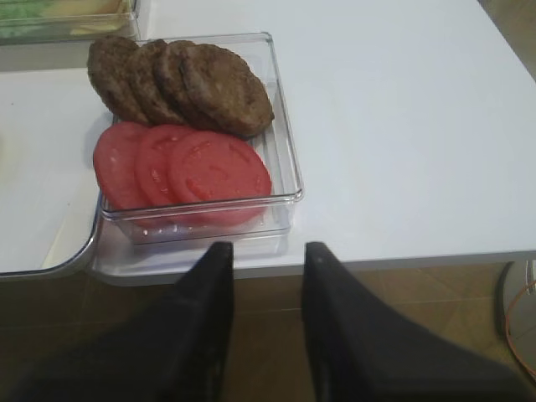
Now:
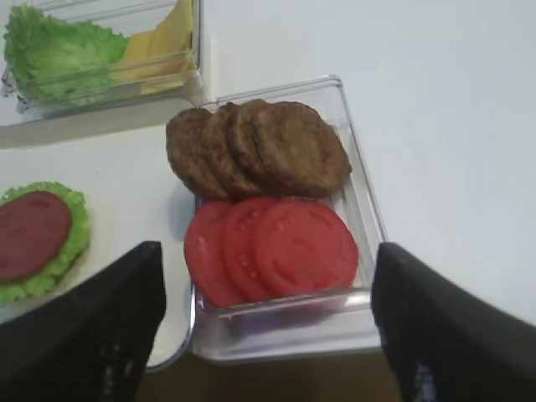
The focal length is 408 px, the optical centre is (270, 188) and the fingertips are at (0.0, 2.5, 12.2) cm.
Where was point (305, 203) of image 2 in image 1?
[225, 137]
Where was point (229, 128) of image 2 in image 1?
[157, 59]
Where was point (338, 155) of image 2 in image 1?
[263, 103]
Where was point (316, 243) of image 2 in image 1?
[232, 172]
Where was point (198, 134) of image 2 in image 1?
[123, 59]
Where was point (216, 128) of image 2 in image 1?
[143, 56]
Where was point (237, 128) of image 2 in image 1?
[164, 58]
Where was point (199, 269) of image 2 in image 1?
[108, 175]
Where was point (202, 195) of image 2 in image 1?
[121, 116]
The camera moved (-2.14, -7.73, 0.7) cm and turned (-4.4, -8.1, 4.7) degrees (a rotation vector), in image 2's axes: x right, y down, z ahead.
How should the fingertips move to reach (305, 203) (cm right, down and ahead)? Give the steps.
In image 1: (225, 137)
Lens distortion: small
Corrected for the turn = (225, 137) rotated by (4.4, 8.1, -4.7) degrees = (277, 107)
Shift in y = 107 − 203 = -96 px
Pixels from centre = 107 − 188 = -81 px
Depth = (focal length × move down − pixels from centre × move ahead) / shift = (408 × (-7.73) − (-81) × 0.7) / (-96) = (-3153.84 − (-56.7)) / (-96) = -3097.14 / (-96) = 32.3 cm
Right of the camera = (x − centre x) × depth / focal length = (305 − 270) × 32.3 / 408 = 2.8 cm
Down from the camera = (y − centre y) × depth / focal length = (203 − 188) × 32.3 / 408 = 1.2 cm
Offset = (right, down, depth) − fingertips = (2.8, 1.2, 32.3) − (0.0, 2.5, 12.2) = (2.8, -1.3, 20.1) cm
Between the fingers? no
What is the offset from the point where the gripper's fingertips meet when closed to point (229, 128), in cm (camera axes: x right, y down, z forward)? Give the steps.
In image 1: (157, 59)
Lens distortion: small
Corrected for the turn = (157, 59) rotated by (4.4, 8.1, -4.7) degrees = (204, 36)
Shift in y = 36 − 128 = -92 px
Pixels from centre = 36 − 188 = -152 px
Depth = (focal length × move down − pixels from centre × move ahead) / shift = (408 × (-7.73) − (-152) × 0.7) / (-92) = (-3153.84 − (-106.4)) / (-92) = -3047.44 / (-92) = 33.1 cm
Right of the camera = (x − centre x) × depth / focal length = (229 − 270) × 33.1 / 408 = -3.3 cm
Down from the camera = (y − centre y) × depth / focal length = (128 − 188) × 33.1 / 408 = -4.9 cm
Offset = (right, down, depth) − fingertips = (-3.3, -4.9, 33.1) − (0.0, 2.5, 12.2) = (-3.3, -7.4, 20.9) cm
Between the fingers? no
